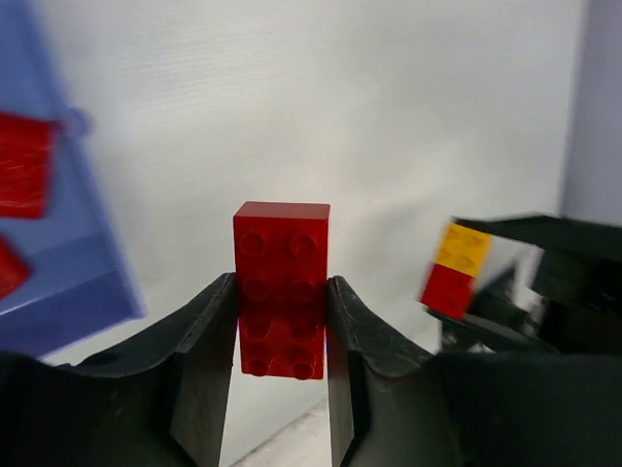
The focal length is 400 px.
Q1. What is the depth gap between the gripper fingertips and the blue tray seen at (61, 284), along the approach direction only? Reply in plain English.
A1. The fingertips would draw even with the blue tray seen at (61, 284) after a forward move of 6.7 cm.

Q2. please estimate depth for the red brick seen at (281, 263)
Reply in plain English.
A2. The red brick seen at (281, 263) is at a depth of 13.5 cm.

Q3. Give the horizontal offset in the image from the fingertips to the blue tray seen at (61, 284). Reply in plain English.
A3. The arm's lateral step to align the jaws with the blue tray seen at (61, 284) is 15.4 cm to the left.

